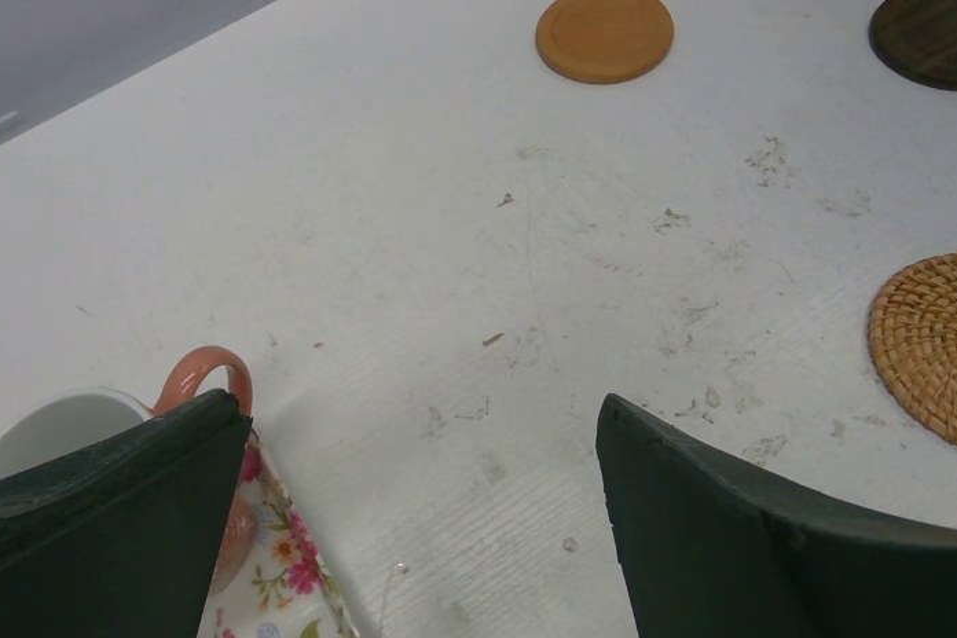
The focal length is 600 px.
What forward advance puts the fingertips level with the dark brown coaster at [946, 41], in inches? approximately 11.0 inches
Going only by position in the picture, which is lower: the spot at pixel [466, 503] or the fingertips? the spot at pixel [466, 503]
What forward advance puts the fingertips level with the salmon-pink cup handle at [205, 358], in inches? approximately 2.7 inches
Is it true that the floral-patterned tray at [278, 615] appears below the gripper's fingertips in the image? yes
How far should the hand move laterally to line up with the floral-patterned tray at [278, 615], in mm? 67 millimetres left
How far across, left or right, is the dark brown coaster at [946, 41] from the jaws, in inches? 12.0 inches right
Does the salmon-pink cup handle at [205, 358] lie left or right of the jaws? left
